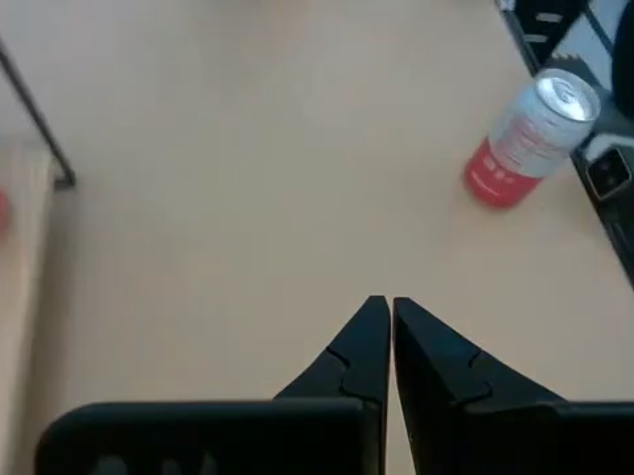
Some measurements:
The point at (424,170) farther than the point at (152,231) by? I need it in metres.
Something like 0.089 metres.
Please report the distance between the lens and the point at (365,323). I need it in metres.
I'd say 0.087 metres.
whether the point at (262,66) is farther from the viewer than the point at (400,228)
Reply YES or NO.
YES
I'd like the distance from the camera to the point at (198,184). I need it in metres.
About 0.388 metres from the camera.
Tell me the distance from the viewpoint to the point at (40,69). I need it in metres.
Around 0.420 metres.
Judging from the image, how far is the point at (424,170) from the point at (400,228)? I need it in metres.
Straight line: 0.082 metres.
